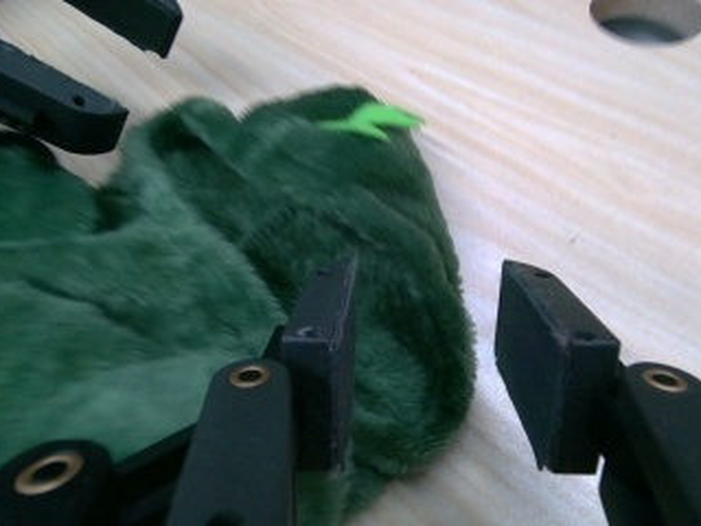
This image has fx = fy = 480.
**Question:** I need to know: is point (645, 51) over 0.48 m from the camera?
**Answer:** no

**Question:** From this vantage point, how far off is the fur at (189, 286)? Answer in a sentence.
**Answer:** The camera's distance to the fur at (189, 286) comes out to 0.104 m.

**Question:** camera to point (134, 150) distance pls
Answer in a sentence.
**Answer:** Point (134, 150) appears at a camera distance of 0.148 m.

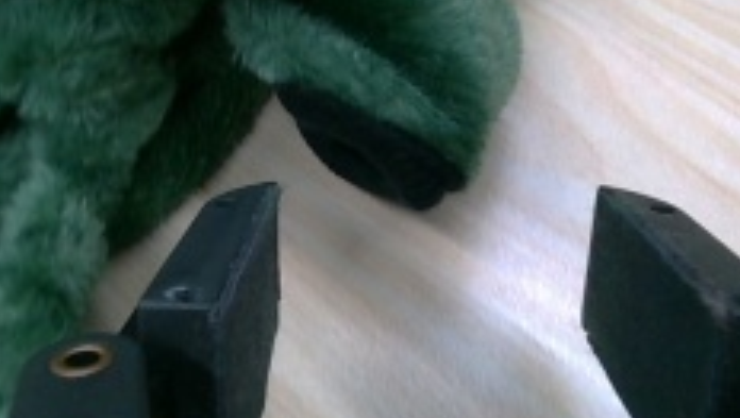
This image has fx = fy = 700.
**Question:** I need to know: is point (17, 148) over 0.06 m from the camera?
**Answer:** yes

**Question:** From this vantage point, how far off is point (400, 55)? Answer in a sentence.
**Answer:** The camera's distance to point (400, 55) comes out to 0.114 m.

**Question:** camera to point (256, 301) distance pls
Answer in a sentence.
**Answer:** Point (256, 301) appears at a camera distance of 0.082 m.

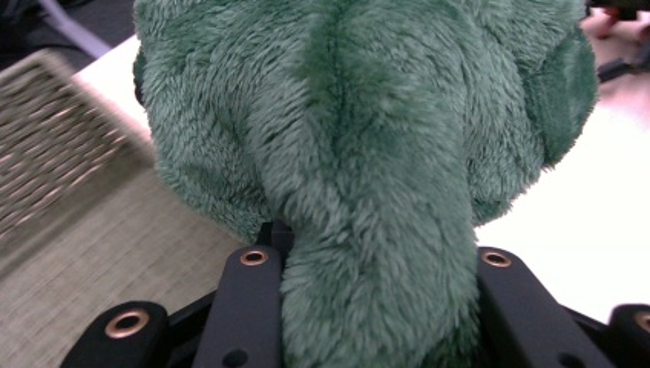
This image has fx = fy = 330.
**Question:** I need to know: is the plush toy at (367, 154) over 0.1 m from the camera?
**Answer:** no

**Question:** From this vantage point, how far off is point (476, 298)? Answer in a sentence.
**Answer:** The camera's distance to point (476, 298) comes out to 0.068 m.

**Question:** camera to point (528, 135) distance pls
Answer in a sentence.
**Answer:** Point (528, 135) appears at a camera distance of 0.091 m.

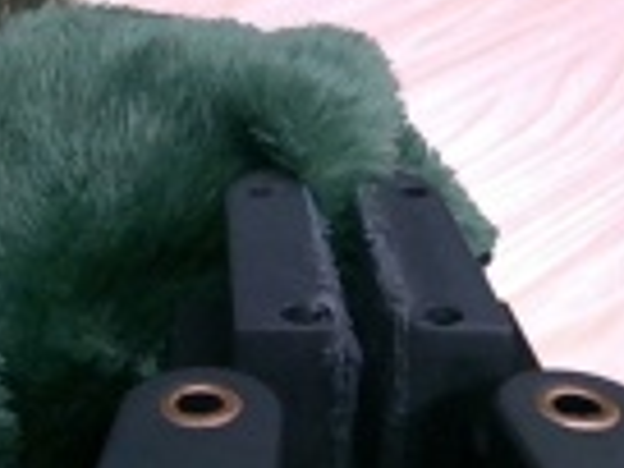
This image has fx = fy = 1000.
**Question:** I need to know: is point (511, 369) over 0.2 m from the camera?
**Answer:** no

**Question:** From this vantage point, how far off is the green cloth at (25, 236)? Answer in a sentence.
**Answer:** The camera's distance to the green cloth at (25, 236) comes out to 0.108 m.

**Question:** camera to point (548, 66) distance pls
Answer in a sentence.
**Answer:** Point (548, 66) appears at a camera distance of 0.536 m.

